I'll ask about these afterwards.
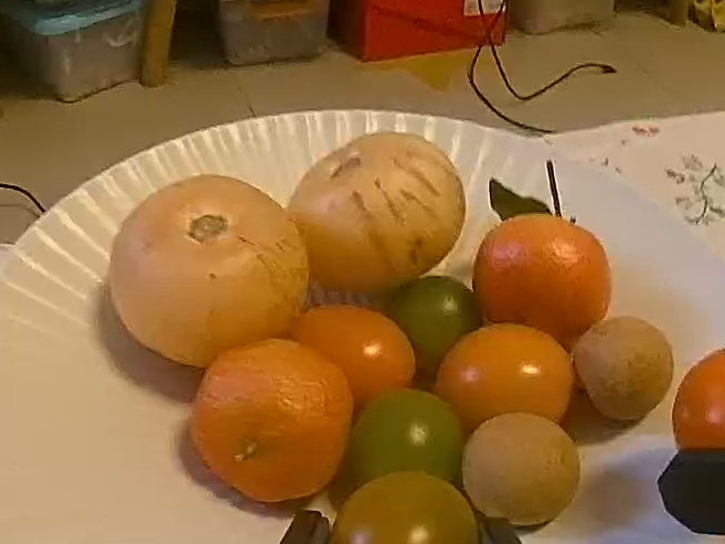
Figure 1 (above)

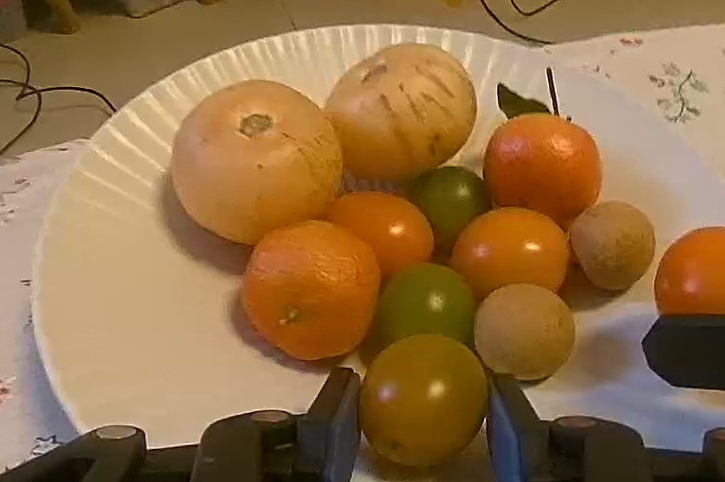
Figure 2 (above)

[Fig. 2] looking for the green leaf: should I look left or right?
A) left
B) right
B
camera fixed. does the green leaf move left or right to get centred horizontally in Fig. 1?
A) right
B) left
B
